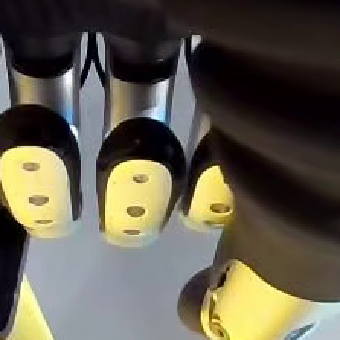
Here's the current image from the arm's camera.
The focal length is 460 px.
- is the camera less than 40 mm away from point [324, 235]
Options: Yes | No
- No
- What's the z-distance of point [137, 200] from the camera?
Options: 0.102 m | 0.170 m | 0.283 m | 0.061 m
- 0.102 m
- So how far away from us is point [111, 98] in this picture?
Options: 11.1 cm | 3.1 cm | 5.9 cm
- 11.1 cm
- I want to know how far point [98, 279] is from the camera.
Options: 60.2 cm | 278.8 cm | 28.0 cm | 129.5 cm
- 60.2 cm
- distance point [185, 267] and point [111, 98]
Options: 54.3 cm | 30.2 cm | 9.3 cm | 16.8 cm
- 54.3 cm
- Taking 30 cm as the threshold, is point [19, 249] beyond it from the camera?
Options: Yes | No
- No
